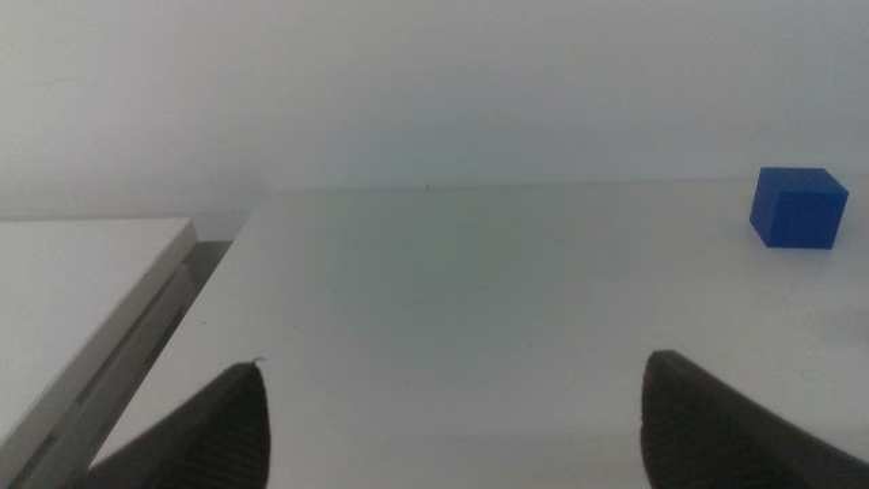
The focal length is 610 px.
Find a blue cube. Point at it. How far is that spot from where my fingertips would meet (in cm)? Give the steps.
Where the fingertips would meet: at (460, 395), depth ≈ 11.9 cm
Blue cube: at (801, 197), depth ≈ 47.3 cm
Forward = object depth - fingertip depth = 47.3 - 11.9 = 35.4 cm
Right of the fingertips ≈ 27.2 cm
Down from the fingertips ≈ -6.7 cm
Straight-line distance = √(forward² + right² + down²) = √(35.4² + 27.2² + (-6.7)²) = 45.1 cm
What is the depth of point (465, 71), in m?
0.58
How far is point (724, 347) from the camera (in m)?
0.40
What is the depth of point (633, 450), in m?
0.33
